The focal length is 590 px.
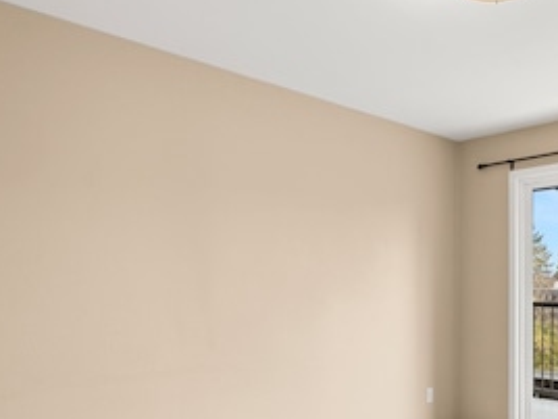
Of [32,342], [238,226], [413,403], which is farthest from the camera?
[413,403]

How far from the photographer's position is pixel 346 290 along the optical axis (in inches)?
156

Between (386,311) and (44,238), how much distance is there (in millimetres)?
2257

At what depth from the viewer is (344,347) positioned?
12.8 feet

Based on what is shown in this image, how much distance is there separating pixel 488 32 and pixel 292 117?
1391 millimetres

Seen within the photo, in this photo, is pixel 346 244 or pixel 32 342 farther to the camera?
pixel 346 244

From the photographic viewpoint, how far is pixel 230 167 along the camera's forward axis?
3.55m

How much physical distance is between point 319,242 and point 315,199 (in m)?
0.28

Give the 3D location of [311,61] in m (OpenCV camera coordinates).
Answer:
(0.21, -0.79, 3.40)

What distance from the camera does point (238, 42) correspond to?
324 cm

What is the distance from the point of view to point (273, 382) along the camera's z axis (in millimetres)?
3550

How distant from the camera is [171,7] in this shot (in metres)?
2.92

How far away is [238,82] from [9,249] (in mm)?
1526

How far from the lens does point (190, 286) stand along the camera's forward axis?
10.9 ft

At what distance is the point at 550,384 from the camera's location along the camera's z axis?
5.14 m

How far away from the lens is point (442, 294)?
15.0ft

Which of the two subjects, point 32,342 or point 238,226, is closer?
point 32,342

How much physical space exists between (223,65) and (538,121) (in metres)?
2.26

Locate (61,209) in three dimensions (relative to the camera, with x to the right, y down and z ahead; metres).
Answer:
(-0.95, 0.03, 3.00)

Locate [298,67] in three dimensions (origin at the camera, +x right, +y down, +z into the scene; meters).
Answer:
(0.15, -0.77, 3.51)

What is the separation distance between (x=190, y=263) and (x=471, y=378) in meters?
2.54

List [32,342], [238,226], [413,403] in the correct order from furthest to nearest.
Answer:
[413,403] → [238,226] → [32,342]

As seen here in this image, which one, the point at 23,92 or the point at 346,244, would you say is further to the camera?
the point at 346,244
